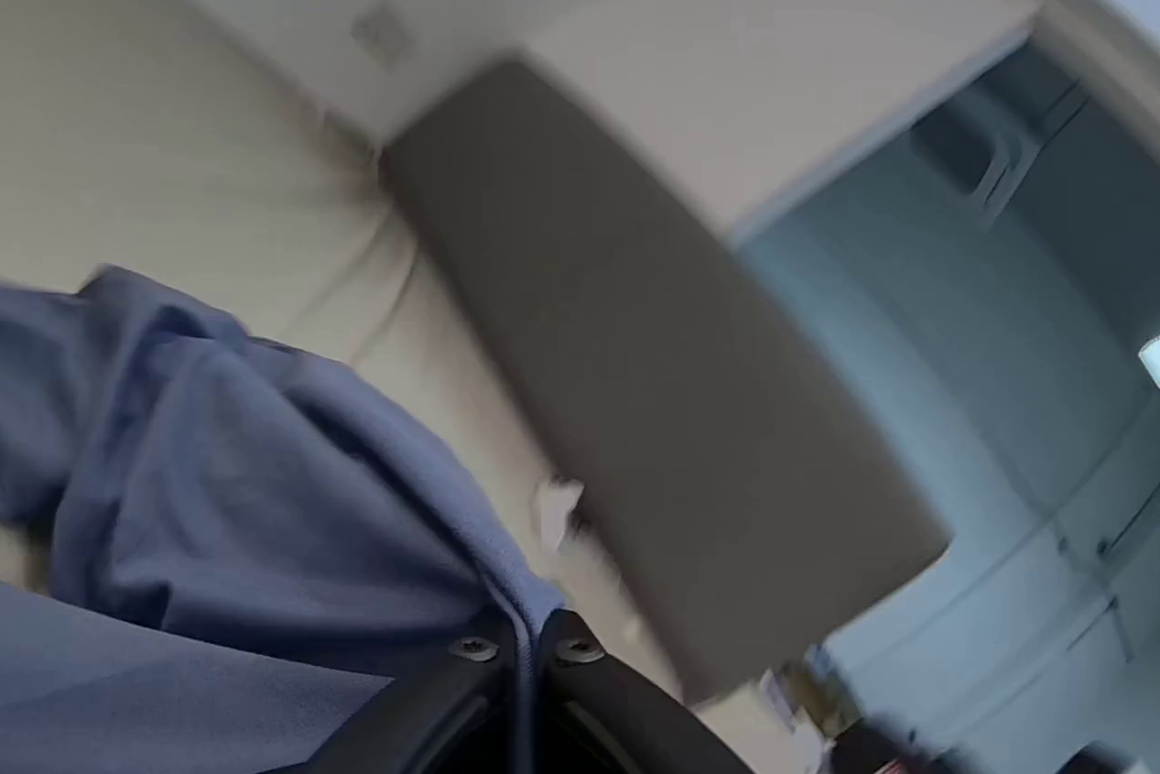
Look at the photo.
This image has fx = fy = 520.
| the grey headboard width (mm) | 444 |
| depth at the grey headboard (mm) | 716 |
